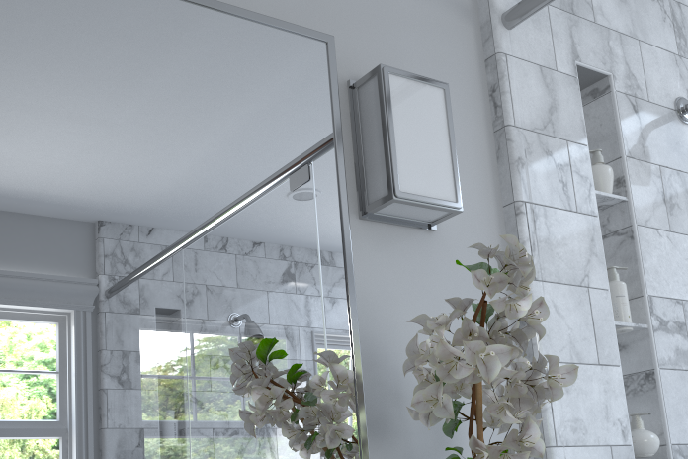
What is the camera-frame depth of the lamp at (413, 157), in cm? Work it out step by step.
Edge pixels: (399, 69), (412, 227)
True size parallel to the image plane: about 28.6 cm
Size in pixels = sqrt((412 - 399)^2 + (227 - 69)^2) = 159 px
Focal length: about 880 px
Distance = focal length * true size / size in pixels = 880 * 28.6 / 159 = 158.3 cm
